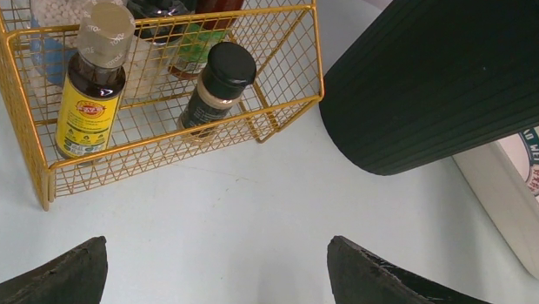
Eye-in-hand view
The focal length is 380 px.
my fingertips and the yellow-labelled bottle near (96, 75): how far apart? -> The gap is 14.5 centimetres.
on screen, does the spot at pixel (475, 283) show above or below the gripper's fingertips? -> The spot at pixel (475, 283) appears below the gripper's fingertips in the 2D image.
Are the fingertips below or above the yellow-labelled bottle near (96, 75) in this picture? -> In the picture, the fingertips are below the yellow-labelled bottle near (96, 75).
